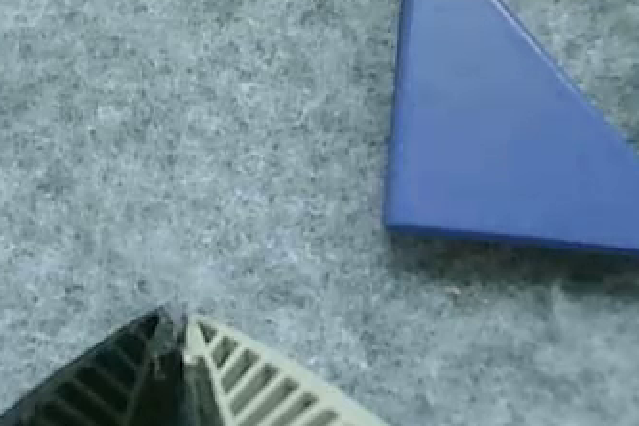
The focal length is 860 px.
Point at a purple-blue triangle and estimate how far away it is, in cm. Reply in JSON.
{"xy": [499, 154], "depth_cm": 12.2}
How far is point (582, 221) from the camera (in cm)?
12.0
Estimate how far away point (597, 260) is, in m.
0.13
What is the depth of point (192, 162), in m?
0.14
